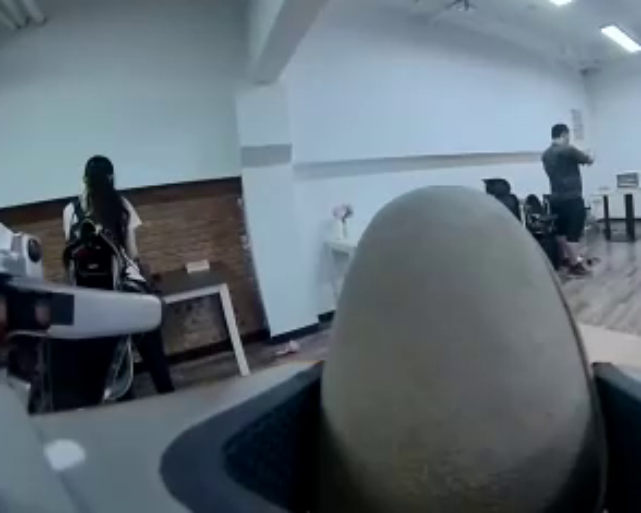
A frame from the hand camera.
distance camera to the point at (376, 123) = 297.6 centimeters
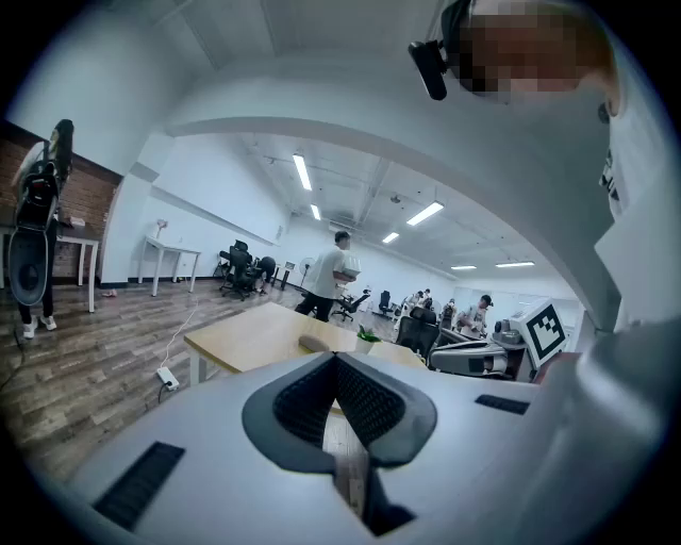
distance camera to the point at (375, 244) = 594.2 centimeters
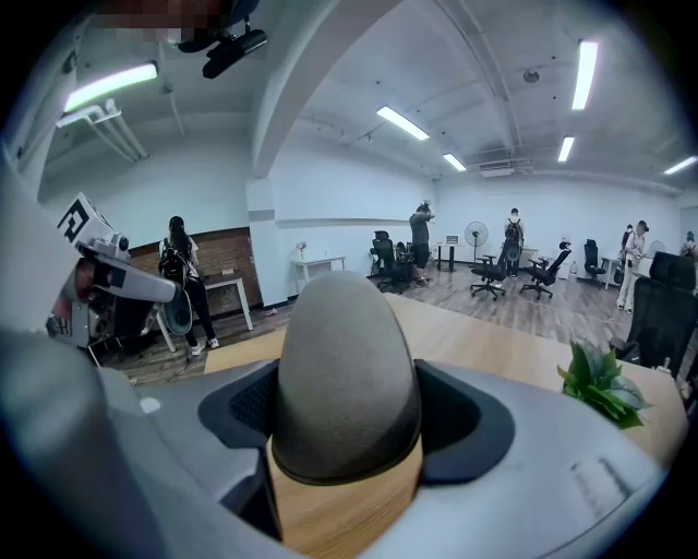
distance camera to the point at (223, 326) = 198.7 centimeters
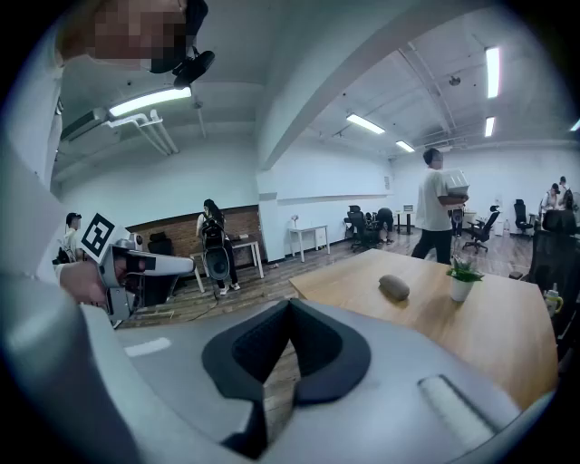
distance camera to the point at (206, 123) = 202.4 centimeters
